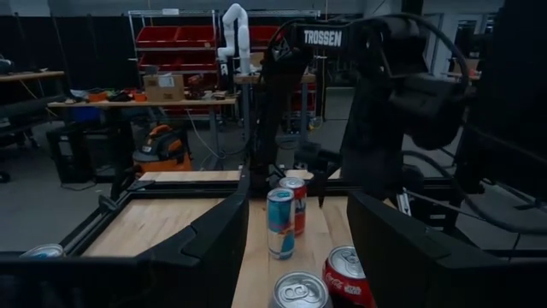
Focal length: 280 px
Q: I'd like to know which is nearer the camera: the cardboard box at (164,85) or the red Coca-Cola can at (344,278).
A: The red Coca-Cola can.
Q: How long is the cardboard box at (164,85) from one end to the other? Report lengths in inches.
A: 14.0 inches.
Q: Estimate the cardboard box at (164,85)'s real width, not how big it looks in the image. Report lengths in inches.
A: 9.5 inches.
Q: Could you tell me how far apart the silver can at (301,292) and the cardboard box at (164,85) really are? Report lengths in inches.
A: 104.8 inches.
